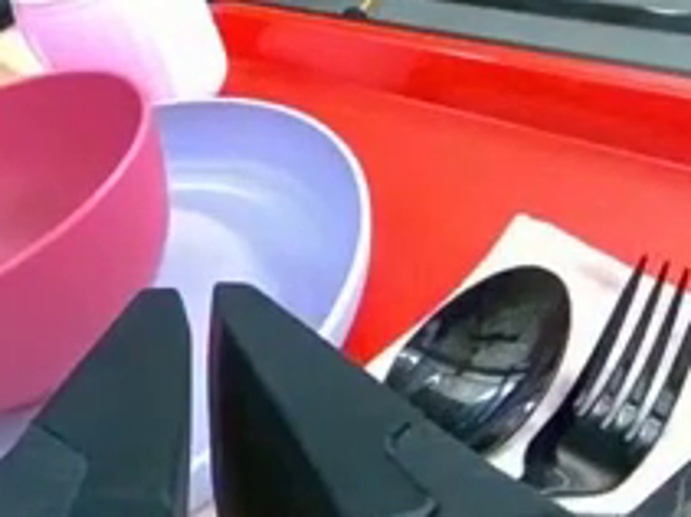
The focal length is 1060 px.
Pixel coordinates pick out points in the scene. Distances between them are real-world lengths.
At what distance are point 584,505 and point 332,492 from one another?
225mm

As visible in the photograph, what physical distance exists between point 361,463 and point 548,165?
0.346 meters

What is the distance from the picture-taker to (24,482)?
64mm

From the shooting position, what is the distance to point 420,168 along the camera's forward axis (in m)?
0.429

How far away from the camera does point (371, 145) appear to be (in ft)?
1.495

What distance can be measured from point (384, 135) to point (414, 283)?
0.102 meters

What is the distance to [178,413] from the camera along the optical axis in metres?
0.077

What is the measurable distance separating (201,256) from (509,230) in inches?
4.77

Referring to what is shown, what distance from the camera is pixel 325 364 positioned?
86mm

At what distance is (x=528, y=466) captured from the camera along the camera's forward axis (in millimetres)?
292

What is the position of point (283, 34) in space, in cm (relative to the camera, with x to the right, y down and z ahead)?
(-3.2, -11.3, 53.6)

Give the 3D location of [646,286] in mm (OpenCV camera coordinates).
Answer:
(79, 6, 322)

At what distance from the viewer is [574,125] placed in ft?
1.360

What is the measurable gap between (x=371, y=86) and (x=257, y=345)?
1.357ft

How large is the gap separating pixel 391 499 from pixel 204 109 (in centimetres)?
39.2

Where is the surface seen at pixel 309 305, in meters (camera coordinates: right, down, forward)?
(-0.013, 0.015, 0.361)

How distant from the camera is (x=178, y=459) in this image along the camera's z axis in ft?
0.229

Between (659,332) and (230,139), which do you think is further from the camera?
(230,139)

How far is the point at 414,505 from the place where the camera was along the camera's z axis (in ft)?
0.217
